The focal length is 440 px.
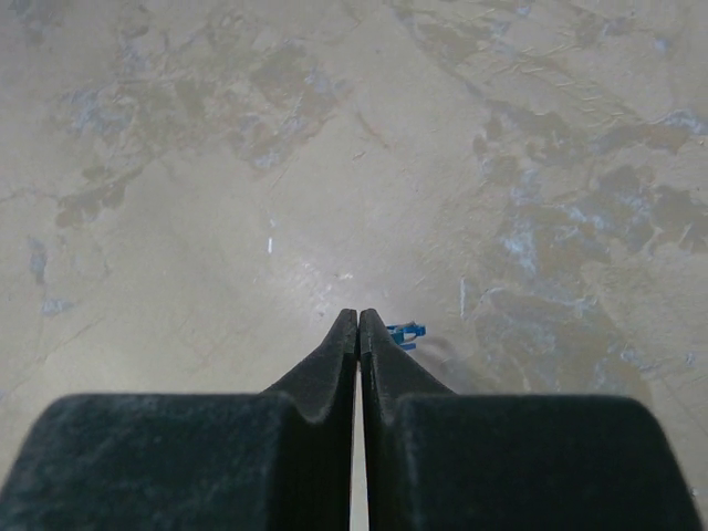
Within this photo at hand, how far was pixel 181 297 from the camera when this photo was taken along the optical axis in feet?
0.863

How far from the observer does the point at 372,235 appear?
0.790 ft

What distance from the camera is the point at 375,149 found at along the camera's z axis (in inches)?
9.99

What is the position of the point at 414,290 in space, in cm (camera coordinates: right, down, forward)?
(2.7, 1.0, 22.7)

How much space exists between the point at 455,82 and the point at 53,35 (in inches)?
13.53

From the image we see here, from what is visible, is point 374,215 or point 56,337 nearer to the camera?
point 374,215

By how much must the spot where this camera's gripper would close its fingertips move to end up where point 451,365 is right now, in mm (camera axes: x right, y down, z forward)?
(45, 30, 63)

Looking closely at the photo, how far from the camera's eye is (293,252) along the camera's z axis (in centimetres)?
25.1

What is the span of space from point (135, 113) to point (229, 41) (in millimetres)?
86

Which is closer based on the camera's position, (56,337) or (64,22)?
(56,337)

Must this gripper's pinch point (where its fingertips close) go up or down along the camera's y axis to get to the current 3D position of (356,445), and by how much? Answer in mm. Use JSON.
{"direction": "down", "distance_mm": 24}

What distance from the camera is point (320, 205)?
0.254 meters

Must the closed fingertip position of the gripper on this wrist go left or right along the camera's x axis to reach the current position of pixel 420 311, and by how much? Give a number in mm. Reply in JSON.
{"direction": "right", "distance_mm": 32}

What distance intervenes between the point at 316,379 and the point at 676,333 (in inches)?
7.19

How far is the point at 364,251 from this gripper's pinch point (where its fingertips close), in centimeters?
9.4

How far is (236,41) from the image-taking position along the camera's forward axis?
1.001 feet

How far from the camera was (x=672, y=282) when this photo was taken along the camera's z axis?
196 millimetres

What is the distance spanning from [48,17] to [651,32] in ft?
1.495

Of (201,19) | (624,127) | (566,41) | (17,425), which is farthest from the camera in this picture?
(201,19)

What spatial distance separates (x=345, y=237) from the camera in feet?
0.803

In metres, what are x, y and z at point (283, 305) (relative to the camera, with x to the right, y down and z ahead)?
(-0.044, 0.019, 0.244)

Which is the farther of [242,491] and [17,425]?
[17,425]

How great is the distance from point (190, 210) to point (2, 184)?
0.178 m

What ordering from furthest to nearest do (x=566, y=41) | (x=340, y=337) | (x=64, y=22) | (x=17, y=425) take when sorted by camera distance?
(x=64, y=22)
(x=17, y=425)
(x=566, y=41)
(x=340, y=337)

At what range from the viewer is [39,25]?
370mm

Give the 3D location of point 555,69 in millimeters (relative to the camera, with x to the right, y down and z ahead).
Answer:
(107, -112, 237)

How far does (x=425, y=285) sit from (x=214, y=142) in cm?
17.2
